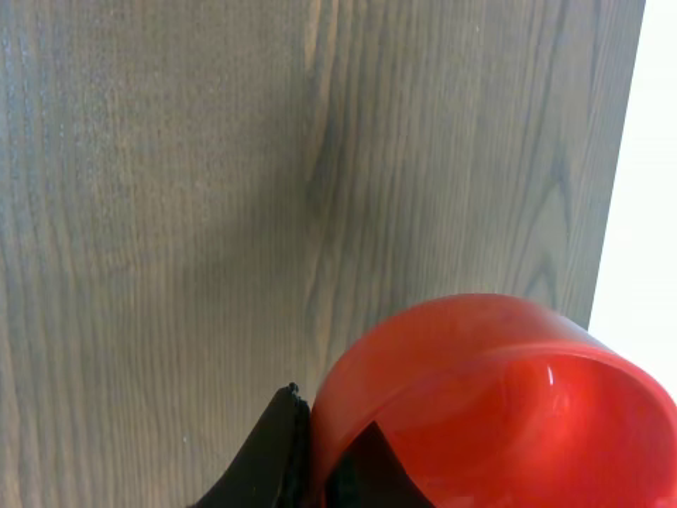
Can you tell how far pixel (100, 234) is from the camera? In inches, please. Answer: 8.6in.
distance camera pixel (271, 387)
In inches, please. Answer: 11.6in.
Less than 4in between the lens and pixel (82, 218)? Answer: No.
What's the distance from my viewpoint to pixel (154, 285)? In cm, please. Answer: 23.8cm.
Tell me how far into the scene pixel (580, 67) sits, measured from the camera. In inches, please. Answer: 15.4in.
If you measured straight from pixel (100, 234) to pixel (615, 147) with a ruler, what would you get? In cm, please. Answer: 45.8cm.
